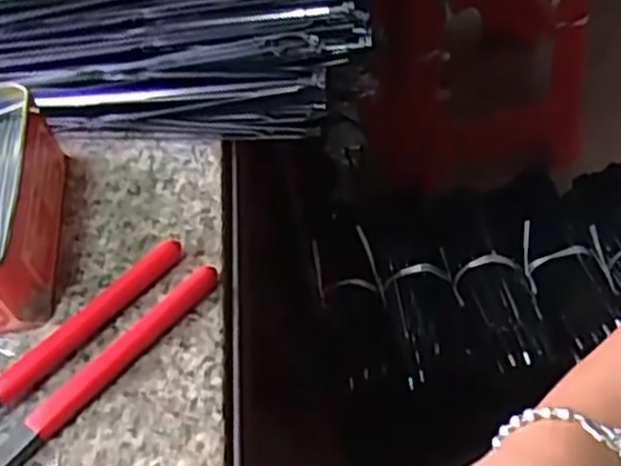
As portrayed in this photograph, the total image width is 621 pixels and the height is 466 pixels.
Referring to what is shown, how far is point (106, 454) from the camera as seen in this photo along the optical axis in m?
0.339

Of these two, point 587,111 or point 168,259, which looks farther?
point 587,111

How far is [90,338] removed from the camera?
0.377 meters

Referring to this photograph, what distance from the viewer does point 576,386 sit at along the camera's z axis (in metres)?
0.278

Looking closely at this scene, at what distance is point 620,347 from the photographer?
292 millimetres

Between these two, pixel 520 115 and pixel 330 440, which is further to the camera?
pixel 520 115

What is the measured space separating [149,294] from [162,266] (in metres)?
0.015

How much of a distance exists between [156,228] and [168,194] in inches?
0.93

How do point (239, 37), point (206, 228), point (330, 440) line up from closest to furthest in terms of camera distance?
point (206, 228) → point (239, 37) → point (330, 440)

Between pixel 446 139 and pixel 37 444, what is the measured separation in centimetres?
115.5

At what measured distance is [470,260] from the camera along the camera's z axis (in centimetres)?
104.6

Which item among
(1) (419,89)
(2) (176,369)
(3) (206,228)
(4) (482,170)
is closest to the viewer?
(2) (176,369)

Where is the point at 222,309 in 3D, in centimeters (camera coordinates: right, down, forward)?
(-4.1, 3.8, 37.7)

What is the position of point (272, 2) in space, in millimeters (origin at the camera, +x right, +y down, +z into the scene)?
(-20, -133, 473)

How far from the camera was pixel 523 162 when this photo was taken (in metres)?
1.468

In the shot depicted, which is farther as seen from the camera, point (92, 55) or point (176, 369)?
point (92, 55)

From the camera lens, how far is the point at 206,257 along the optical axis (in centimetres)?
39.7

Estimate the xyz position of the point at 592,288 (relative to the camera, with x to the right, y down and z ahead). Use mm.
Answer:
(394, 77, 1031)

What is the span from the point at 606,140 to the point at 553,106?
0.433ft

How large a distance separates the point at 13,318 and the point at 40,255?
3.2 centimetres

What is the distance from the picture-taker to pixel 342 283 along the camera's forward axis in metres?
1.050

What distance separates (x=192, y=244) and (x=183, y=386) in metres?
0.080

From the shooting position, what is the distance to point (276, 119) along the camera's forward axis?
1.423 ft
